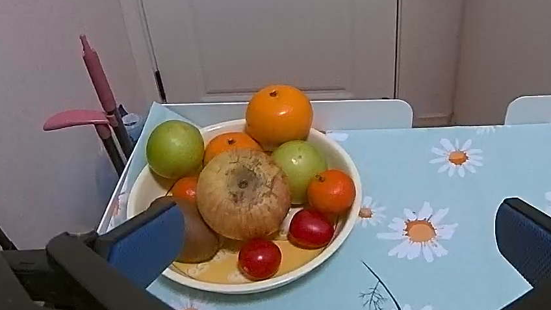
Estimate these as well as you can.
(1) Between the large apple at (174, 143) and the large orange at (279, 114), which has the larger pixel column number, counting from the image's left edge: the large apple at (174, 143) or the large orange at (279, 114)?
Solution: the large orange
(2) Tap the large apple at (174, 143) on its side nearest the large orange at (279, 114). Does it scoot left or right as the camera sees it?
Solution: left
